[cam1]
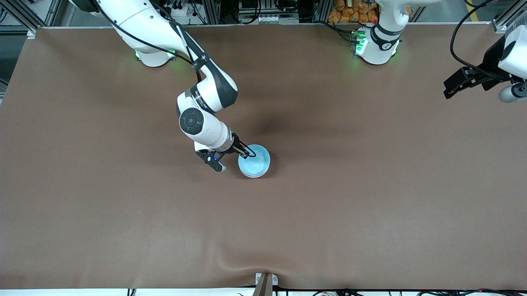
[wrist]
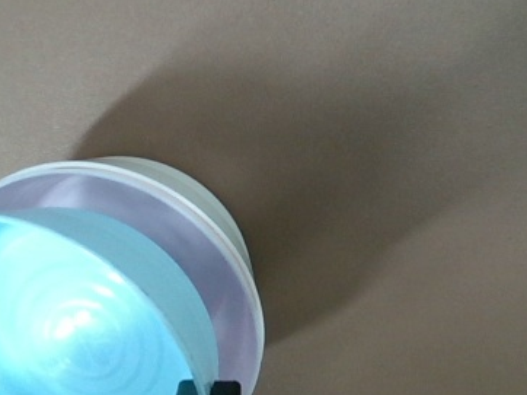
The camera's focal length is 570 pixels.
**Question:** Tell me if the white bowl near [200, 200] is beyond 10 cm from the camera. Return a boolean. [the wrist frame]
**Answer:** true

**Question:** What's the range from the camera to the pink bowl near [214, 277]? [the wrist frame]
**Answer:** 21.1 cm.

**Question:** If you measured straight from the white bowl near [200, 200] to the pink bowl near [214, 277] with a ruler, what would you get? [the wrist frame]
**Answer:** The distance is about 3.0 cm.

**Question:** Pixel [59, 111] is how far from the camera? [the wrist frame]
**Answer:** Depth: 20.6 cm.

